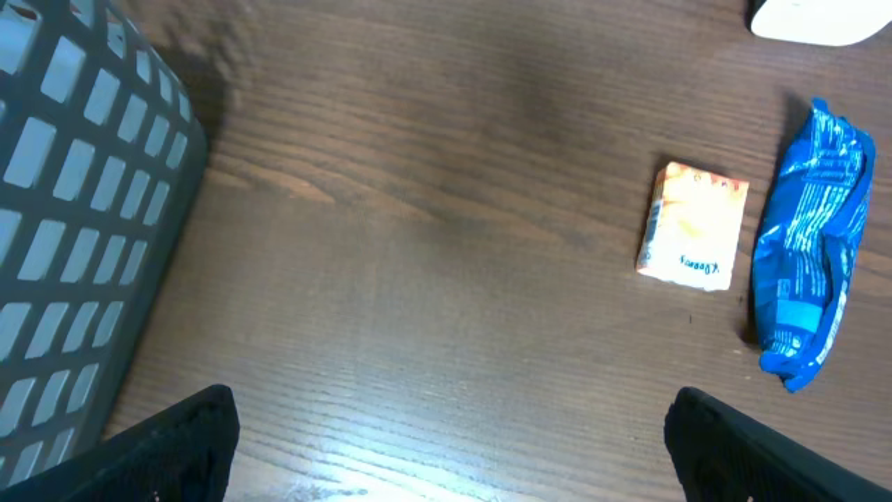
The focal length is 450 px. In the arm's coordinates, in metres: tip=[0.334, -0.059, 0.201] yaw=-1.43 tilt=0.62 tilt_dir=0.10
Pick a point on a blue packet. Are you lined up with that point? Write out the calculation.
Blue packet: pixel (816, 211)
Spot straight below the gripper: (437, 355)
Gap right in the picture ≈ 0.252 m
Gap up in the picture ≈ 0.098 m
Picture right, in the arm's axes = (cos(yaw), sin(yaw)) = (cos(-1.43), sin(-1.43)) = (0.140, -0.990)
Picture up, in the arm's axes = (-sin(yaw), cos(yaw)) = (0.990, 0.140)
Move = gap right × picture right + gap up × picture up = 0.252 × (0.140, -0.990) + 0.098 × (0.990, 0.140) = (0.132, -0.236) m
Target = tip + move = (0.334, -0.059) + (0.132, -0.236) = (0.466, -0.295) m
Distance to move = √(0.132² + (-0.236)²) = 0.270 m
Lined up (within 0.02 m)? 0.270 ≥ 0.02, so no
